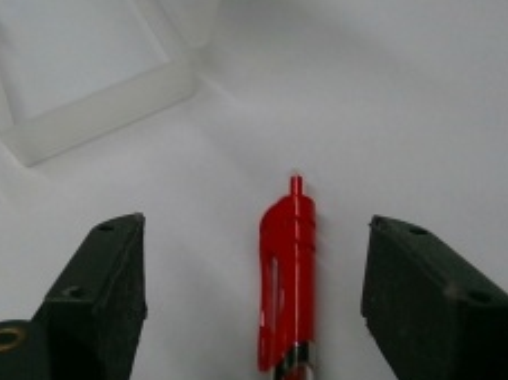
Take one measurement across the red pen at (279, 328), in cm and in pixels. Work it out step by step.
True span ~ 1.4 cm
Edge pixels: (260, 328), (314, 329)
Apparent span = sqrt((314 - 260)**2 + (329 - 328)**2) = 54 px
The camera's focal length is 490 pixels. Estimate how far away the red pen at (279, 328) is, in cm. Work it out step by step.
Depth = focal length * true span / apparent span = 490 * 1.4 / 54 = 12.7 cm
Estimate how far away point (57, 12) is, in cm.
22.1
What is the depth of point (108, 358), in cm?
7.3
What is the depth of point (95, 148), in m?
0.177
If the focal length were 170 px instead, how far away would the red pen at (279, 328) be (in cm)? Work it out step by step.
Depth = focal length * true span / apparent span = 170 * 1.4 / 54 = 4.4 cm
